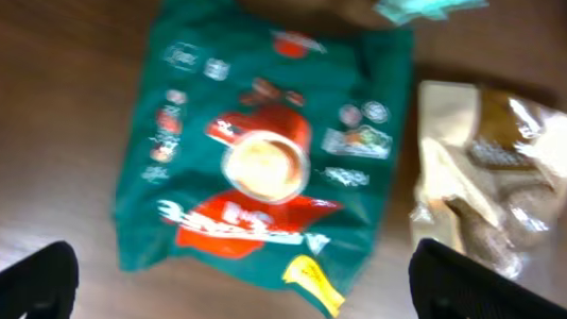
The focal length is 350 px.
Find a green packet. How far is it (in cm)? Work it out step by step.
Pixel: (271, 110)
Edge pixels: (133, 110), (393, 170)
Size in pixels = √((393 - 133)² + (170 - 110)²) = 267 px
Real size ≈ 18.7 cm
Depth = focal length · real size / size in pixels = 350 · 18.7 / 267 = 24.5 cm
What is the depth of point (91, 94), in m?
0.306
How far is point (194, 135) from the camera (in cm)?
23.7
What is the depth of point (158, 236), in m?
0.285
